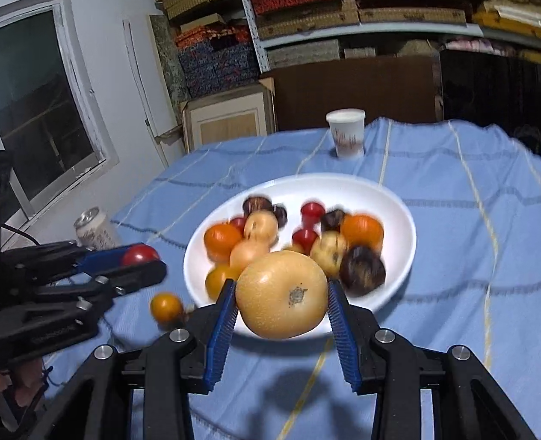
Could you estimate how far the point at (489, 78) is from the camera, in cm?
~71.3 cm
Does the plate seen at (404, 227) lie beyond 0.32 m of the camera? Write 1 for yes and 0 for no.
0
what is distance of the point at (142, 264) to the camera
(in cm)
~15.6 cm
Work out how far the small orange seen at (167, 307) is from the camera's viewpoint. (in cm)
~24.4 cm
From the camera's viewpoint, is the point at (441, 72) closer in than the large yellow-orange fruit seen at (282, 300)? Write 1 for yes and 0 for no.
0
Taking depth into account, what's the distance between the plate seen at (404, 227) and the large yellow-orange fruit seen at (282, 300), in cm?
~20.2 cm
